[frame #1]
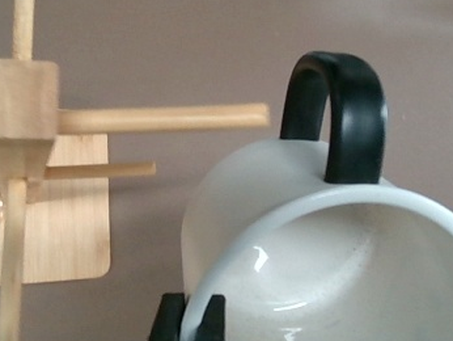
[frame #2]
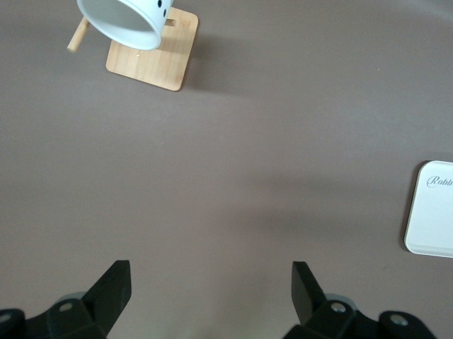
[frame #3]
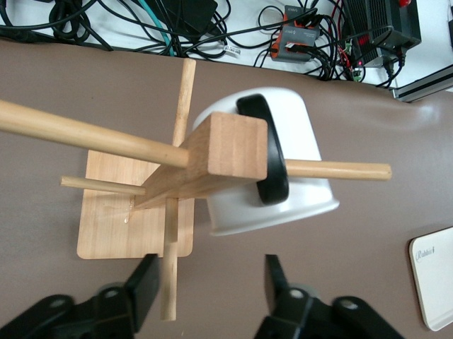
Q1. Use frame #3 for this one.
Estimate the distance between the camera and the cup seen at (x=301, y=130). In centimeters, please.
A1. ~17.5 centimeters.

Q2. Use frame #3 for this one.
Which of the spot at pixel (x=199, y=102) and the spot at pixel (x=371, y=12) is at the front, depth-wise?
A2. The spot at pixel (x=199, y=102).

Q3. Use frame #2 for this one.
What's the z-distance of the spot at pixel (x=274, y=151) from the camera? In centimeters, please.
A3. ~60.7 centimeters.

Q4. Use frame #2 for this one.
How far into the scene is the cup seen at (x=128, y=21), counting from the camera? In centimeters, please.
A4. ~34.6 centimeters.

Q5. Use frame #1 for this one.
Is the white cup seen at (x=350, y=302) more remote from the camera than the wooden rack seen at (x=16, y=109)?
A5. Yep.

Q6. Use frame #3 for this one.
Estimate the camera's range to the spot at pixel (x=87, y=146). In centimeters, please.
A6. ~10.3 centimeters.

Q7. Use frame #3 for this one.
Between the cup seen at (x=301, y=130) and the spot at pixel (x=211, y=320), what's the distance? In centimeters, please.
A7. ~37.3 centimeters.

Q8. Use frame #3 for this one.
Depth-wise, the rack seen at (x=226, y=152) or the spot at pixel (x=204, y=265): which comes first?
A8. The rack seen at (x=226, y=152).

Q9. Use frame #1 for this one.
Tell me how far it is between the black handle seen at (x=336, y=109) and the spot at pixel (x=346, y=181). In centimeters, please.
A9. ~1.9 centimeters.

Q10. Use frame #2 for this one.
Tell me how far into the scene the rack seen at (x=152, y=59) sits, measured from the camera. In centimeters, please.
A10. ~56.8 centimeters.

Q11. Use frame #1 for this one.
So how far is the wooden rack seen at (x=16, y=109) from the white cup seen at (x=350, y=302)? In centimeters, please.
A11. ~15.0 centimeters.

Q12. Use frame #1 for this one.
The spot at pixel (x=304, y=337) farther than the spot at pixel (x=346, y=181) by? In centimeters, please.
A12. ~8.2 centimeters.

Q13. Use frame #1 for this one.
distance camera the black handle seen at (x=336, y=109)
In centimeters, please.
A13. ~13.1 centimeters.

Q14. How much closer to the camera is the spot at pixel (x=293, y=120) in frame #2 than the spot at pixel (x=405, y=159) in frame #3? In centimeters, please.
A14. 13.2 centimeters.

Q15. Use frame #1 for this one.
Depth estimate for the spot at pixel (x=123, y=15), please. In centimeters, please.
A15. ~53.4 centimeters.

